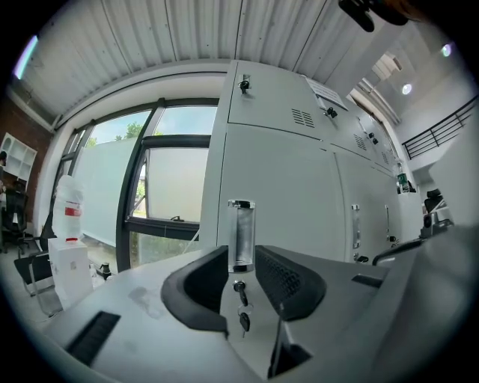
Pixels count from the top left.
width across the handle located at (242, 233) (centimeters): 3.9
